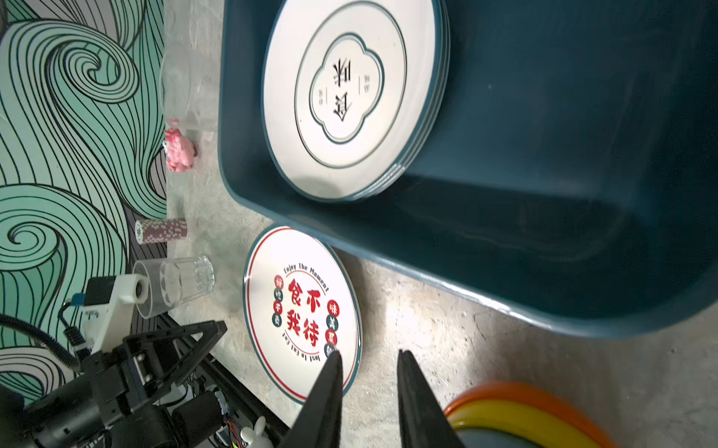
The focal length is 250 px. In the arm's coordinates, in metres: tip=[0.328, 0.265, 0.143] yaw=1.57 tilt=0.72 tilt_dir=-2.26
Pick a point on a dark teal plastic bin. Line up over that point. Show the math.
Dark teal plastic bin: pixel (549, 209)
Going straight down, the gripper lands at: (459, 281)
Offset right in the picture ≈ 0.059 m
Offset up in the picture ≈ 0.055 m
Picture right, in the arm's axes = (cos(yaw), sin(yaw)) = (cos(1.57), sin(1.57)) = (0.001, 1.000)
Picture up, in the arm's axes = (-sin(yaw), cos(yaw)) = (-1.000, 0.001)
Move = offset right * picture right + offset up * picture up = 0.059 * (0.001, 1.000) + 0.055 * (-1.000, 0.001) = (-0.055, 0.059) m
Goal = tip + move = (0.328, 0.265) + (-0.055, 0.059) = (0.273, 0.324) m
Length of the move = sqrt((-0.055)^2 + 0.059^2) = 0.081 m
Lined up to begin with (within 0.02 m)? 0.081 >= 0.02, so no
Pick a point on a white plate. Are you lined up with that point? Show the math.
White plate: pixel (362, 50)
Going straight down, the gripper lands at: (459, 281)
Offset right in the picture ≈ -0.071 m
Offset up in the picture ≈ 0.179 m
Picture right, in the arm's axes = (cos(yaw), sin(yaw)) = (cos(1.57), sin(1.57)) = (0.001, 1.000)
Picture up, in the arm's axes = (-sin(yaw), cos(yaw)) = (-1.000, 0.001)
Move = offset right * picture right + offset up * picture up = -0.071 * (0.001, 1.000) + 0.179 * (-1.000, 0.001) = (-0.179, -0.071) m
Goal = tip + move = (0.328, 0.265) + (-0.179, -0.071) = (0.149, 0.194) m
Length of the move = sqrt((-0.179)^2 + (-0.071)^2) = 0.193 m
Lined up (within 0.02 m)? 0.193 >= 0.02, so no
